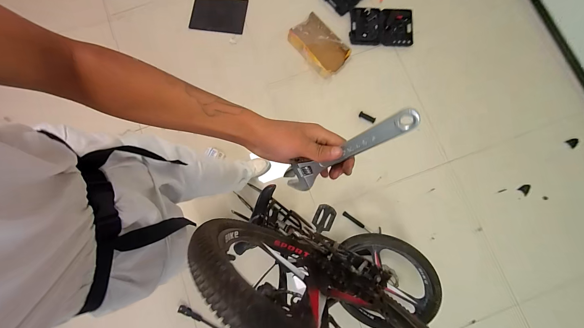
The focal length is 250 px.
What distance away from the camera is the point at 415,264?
1.050 metres

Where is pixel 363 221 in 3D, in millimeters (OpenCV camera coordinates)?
(387, 312, 1334)

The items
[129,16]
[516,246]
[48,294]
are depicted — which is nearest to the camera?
[48,294]

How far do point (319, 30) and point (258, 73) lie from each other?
0.442 meters

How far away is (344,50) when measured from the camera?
4.682 ft

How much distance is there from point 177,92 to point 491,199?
1627mm

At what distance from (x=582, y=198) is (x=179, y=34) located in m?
2.484

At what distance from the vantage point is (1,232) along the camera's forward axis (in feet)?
0.639

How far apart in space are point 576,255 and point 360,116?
1.344m

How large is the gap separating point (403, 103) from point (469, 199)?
2.068ft

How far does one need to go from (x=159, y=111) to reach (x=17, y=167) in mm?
140

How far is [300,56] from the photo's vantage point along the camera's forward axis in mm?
1466

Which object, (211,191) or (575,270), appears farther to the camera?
(575,270)

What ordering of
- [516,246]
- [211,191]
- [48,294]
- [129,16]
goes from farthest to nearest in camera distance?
[129,16] → [516,246] → [211,191] → [48,294]

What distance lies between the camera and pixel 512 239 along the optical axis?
4.207 feet

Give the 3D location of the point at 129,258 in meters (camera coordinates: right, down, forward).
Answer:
(-0.280, 0.162, 0.422)

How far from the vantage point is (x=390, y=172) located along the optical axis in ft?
4.585

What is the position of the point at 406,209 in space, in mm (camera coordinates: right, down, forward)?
(620, 245, 1333)

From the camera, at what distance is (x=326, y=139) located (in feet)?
1.019

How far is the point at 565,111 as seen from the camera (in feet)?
4.900

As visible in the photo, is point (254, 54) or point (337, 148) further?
point (254, 54)

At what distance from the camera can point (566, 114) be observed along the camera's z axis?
148.3cm

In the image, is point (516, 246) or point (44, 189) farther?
point (516, 246)
